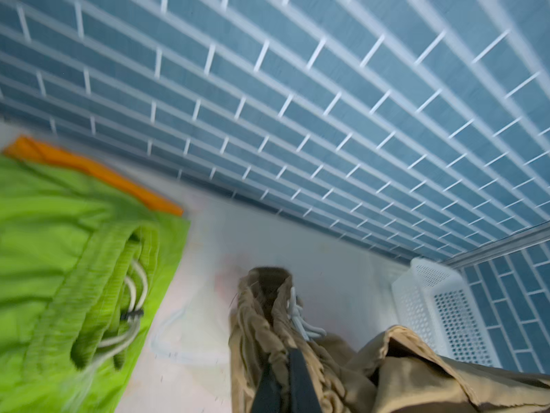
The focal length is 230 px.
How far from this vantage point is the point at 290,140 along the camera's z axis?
429mm

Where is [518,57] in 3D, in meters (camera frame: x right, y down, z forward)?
(0.324, -0.184, 0.307)

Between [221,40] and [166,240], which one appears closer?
[221,40]

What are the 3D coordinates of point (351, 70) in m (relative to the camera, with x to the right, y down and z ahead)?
(0.108, -0.177, 0.332)

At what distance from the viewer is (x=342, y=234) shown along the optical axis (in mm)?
662

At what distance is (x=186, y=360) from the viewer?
344mm

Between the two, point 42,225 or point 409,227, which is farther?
point 409,227

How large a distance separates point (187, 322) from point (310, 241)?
1.084 feet

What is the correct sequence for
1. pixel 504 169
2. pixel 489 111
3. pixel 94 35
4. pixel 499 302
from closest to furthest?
pixel 94 35 → pixel 489 111 → pixel 504 169 → pixel 499 302

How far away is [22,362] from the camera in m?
0.203

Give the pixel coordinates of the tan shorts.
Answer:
[407,376]

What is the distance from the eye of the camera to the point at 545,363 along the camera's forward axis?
521mm

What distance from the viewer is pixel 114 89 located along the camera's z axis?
36.6 centimetres

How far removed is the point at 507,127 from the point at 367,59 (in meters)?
0.284

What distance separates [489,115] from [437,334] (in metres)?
0.441

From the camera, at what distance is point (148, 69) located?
1.118ft

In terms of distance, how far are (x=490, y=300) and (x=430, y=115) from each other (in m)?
0.620

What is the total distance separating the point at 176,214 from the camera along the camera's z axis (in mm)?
430
